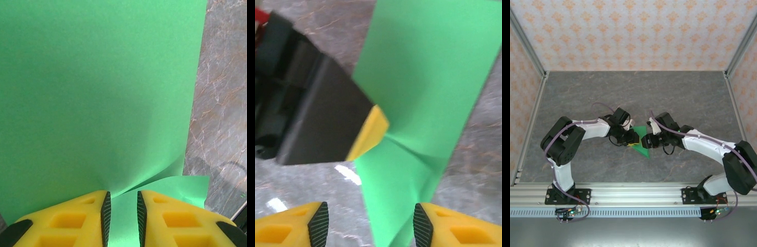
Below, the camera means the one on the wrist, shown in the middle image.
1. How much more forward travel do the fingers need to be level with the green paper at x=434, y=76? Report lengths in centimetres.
7.8
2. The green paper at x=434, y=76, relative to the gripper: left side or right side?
right
